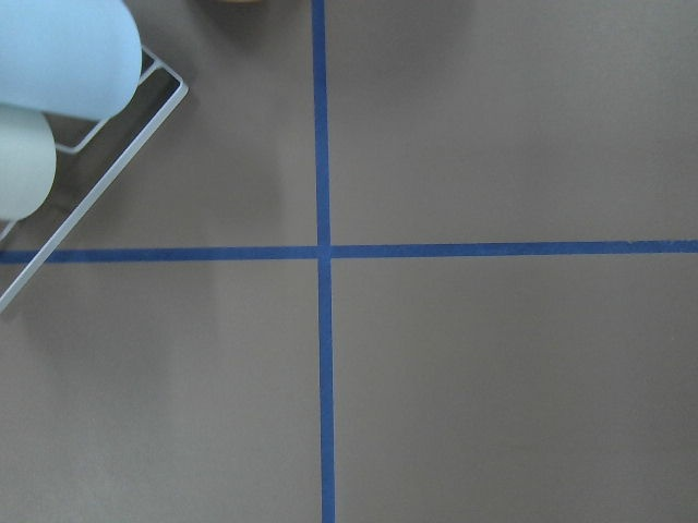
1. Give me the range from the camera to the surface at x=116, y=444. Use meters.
0.387
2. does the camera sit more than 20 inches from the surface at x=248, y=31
nope
